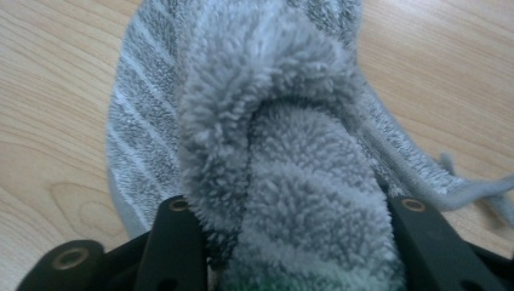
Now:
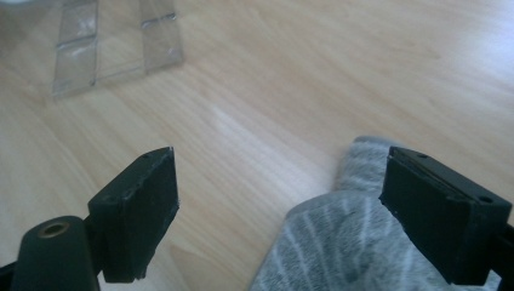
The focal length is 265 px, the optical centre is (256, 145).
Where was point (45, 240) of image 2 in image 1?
on the gripper
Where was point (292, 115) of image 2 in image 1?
out of view
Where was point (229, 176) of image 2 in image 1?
[48, 45]
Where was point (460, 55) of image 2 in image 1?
out of view
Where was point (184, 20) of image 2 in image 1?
out of view
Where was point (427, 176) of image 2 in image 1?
on the gripper
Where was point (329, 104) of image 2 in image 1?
out of view
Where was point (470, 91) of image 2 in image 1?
out of view
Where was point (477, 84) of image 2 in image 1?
out of view
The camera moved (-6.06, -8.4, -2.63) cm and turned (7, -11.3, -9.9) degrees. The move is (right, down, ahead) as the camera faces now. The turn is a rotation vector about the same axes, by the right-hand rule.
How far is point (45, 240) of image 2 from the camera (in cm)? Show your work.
In image 1: it moves with the camera, so can't triangulate
Depth ≈ 5.6 cm
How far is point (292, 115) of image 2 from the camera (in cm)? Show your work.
In image 1: out of view, so can't triangulate
Depth ≈ 23.5 cm
